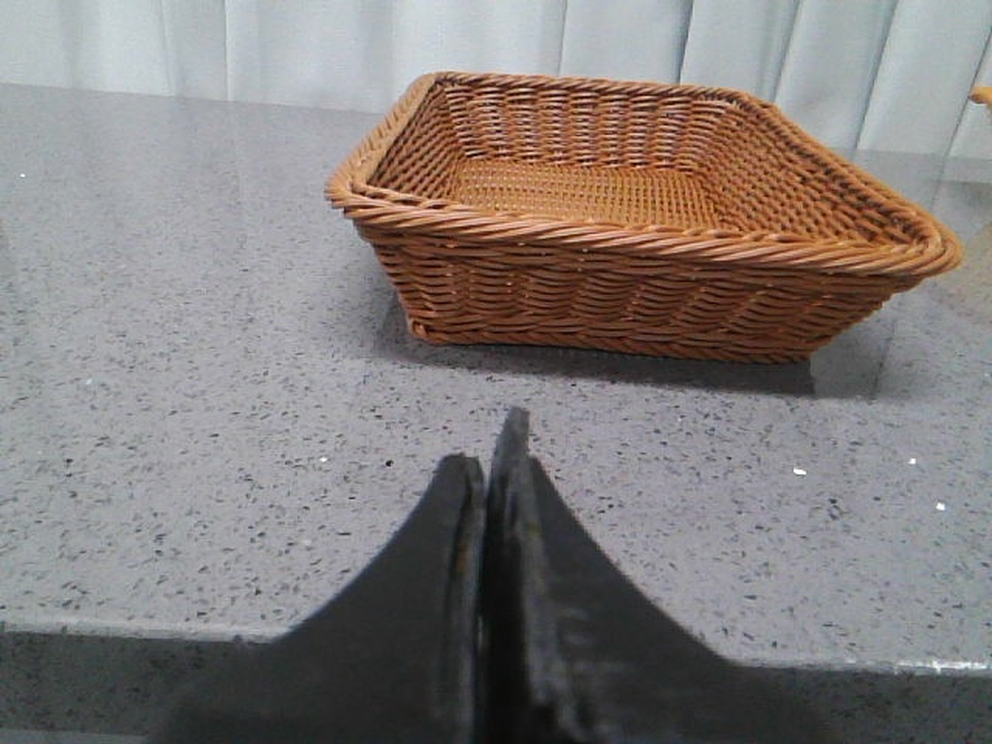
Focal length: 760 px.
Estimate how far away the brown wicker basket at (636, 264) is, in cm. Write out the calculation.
Real size: about 23.4 cm
Opposite edges: (328, 200), (955, 237)
Size in pixels = sqrt((955 - 328)^2 + (237 - 200)^2) = 628 px
Distance from the camera = focal length * real size / size in pixels = 760 * 23.4 / 628 = 28.3 cm
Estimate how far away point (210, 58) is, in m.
0.716
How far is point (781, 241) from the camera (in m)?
0.271
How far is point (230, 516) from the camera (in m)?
0.218
